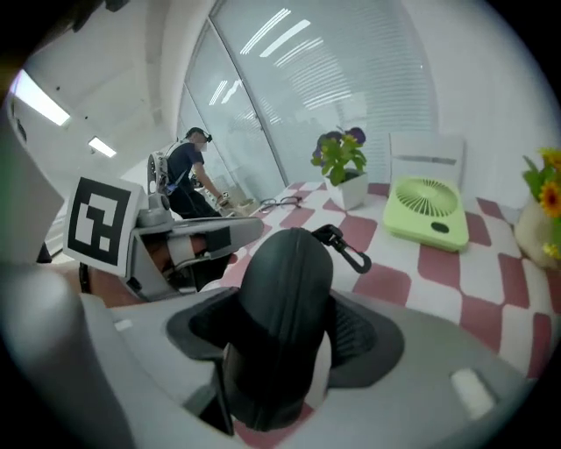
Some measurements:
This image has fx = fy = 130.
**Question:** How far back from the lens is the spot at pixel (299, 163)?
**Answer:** 0.976m.

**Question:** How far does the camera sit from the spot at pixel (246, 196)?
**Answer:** 2.009m.

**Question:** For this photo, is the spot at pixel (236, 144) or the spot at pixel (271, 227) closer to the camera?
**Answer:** The spot at pixel (271, 227).

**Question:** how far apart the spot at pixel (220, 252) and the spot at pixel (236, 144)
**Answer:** 1.582m.

